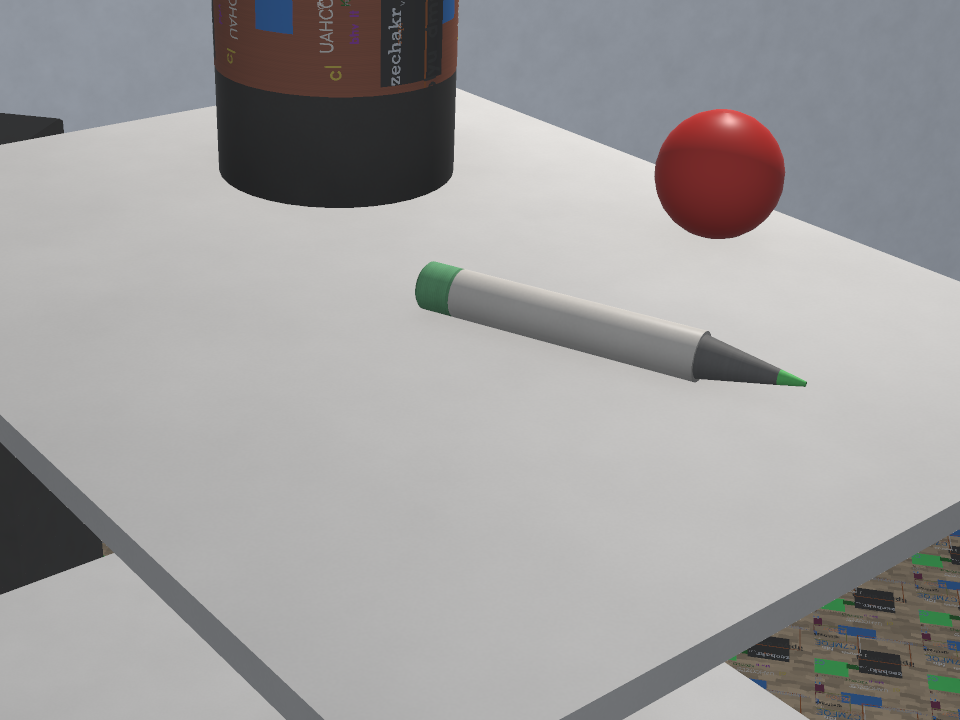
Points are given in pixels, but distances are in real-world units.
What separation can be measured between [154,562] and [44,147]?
0.944 feet

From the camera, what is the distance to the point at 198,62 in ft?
9.254

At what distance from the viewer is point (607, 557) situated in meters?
0.329

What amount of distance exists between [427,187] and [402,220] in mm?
28

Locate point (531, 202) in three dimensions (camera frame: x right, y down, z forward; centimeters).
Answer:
(1.9, -5.7, 52.9)

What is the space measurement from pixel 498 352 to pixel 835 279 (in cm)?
12.6

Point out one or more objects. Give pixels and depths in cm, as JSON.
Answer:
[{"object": "marker", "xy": [590, 327], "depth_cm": 41.1}]

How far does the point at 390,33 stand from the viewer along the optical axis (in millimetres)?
494

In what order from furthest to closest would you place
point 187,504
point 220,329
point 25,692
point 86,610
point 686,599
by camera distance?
point 86,610
point 25,692
point 220,329
point 187,504
point 686,599

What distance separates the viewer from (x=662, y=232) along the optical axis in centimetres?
50.7

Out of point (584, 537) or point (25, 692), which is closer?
point (584, 537)

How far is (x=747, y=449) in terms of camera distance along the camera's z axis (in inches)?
14.75

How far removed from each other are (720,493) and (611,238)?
0.537 ft

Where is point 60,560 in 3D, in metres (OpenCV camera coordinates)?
(-0.742, 0.355, 2.601)

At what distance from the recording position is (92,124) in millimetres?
2804

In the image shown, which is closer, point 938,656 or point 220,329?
point 220,329

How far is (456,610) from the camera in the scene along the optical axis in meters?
0.309

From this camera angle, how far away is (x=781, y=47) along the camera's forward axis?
3242mm
